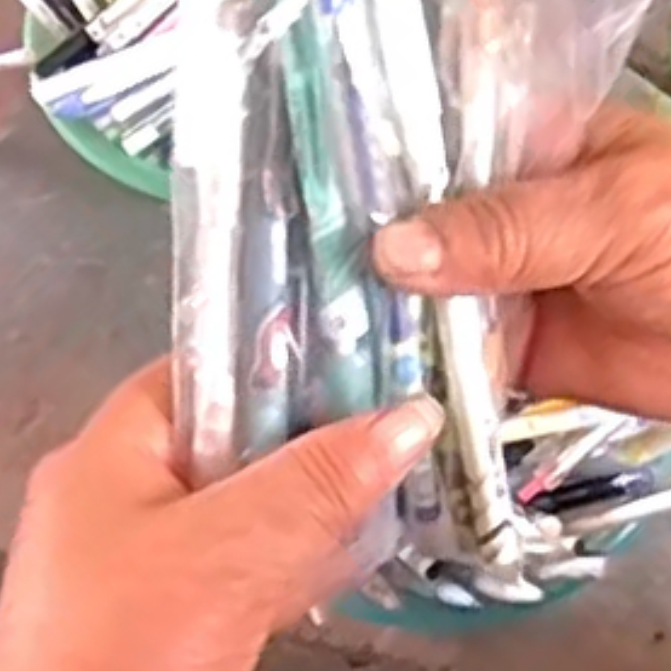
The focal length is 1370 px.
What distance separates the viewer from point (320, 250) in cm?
30.2

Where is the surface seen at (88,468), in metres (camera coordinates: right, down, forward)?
(-0.052, 0.028, 0.298)

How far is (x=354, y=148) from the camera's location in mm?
292

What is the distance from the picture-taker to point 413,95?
11.83 inches

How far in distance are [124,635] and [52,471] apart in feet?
0.172

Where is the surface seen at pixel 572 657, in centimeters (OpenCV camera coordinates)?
(10.6, 14.3, 62.6)

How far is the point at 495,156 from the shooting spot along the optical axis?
1.001 feet

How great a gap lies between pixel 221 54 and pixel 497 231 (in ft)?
0.231

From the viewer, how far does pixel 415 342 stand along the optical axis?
31.5 cm

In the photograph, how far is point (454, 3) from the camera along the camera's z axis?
11.59 inches

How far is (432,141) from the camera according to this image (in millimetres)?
303

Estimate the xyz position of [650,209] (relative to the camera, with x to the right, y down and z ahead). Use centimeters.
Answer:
(6.8, -2.7, 29.1)

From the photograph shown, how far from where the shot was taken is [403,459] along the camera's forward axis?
0.298 metres

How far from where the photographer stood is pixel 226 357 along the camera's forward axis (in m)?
0.302

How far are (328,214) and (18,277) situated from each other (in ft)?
1.523

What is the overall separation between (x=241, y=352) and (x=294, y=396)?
0.61 inches
